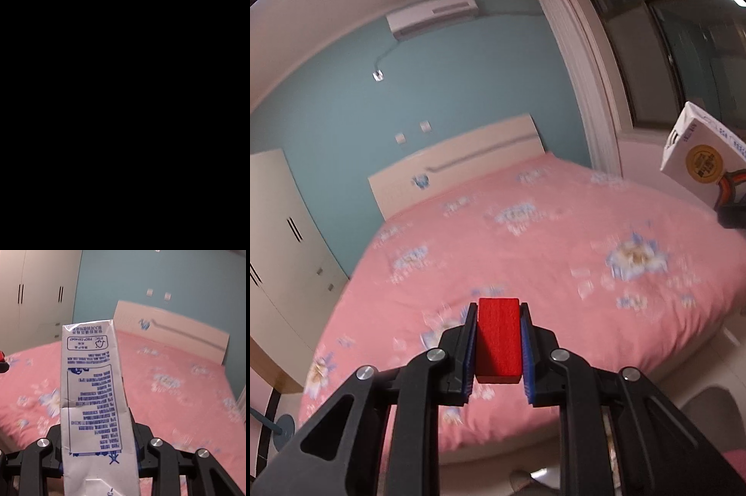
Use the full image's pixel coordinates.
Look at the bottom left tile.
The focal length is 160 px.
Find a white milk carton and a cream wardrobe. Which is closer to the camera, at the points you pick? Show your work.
White milk carton: pixel (93, 401), depth: about 8.4 cm
Cream wardrobe: pixel (33, 289), depth: about 195.8 cm
Comparison: 8.4 < 195.8
Closer: white milk carton
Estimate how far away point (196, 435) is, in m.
0.638
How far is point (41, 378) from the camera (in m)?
0.912
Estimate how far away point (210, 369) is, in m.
1.578
